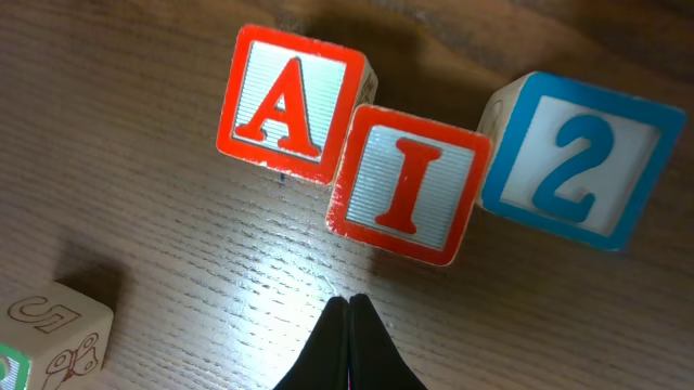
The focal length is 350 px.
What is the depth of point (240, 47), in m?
0.079
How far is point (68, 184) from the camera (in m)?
0.128
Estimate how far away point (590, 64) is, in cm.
9.3
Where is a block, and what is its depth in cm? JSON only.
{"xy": [301, 79], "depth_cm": 7.7}
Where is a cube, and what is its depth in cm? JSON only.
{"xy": [583, 139], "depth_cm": 6.9}
